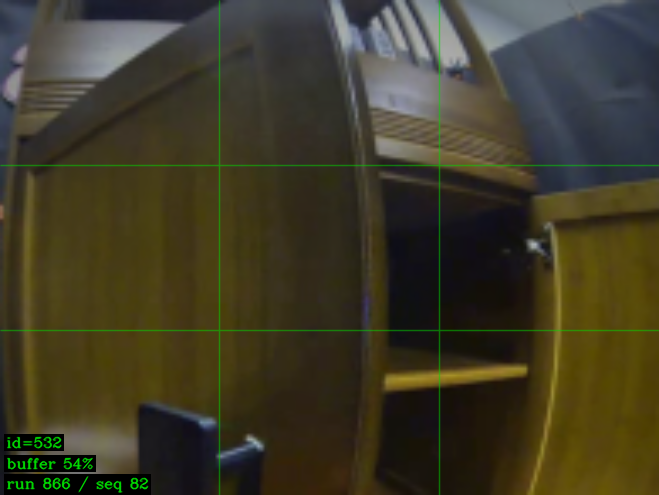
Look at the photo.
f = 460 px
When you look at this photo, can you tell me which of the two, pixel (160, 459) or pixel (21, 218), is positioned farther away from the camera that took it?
Pixel (21, 218).
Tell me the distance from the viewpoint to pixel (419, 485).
Approx. 24.7 inches.
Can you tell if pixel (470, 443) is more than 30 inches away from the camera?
Nope.
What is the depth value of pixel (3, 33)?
Approx. 27.3 inches.
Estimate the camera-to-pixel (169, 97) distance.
Approx. 7.8 inches.
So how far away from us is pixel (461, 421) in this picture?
Approx. 22.9 inches.
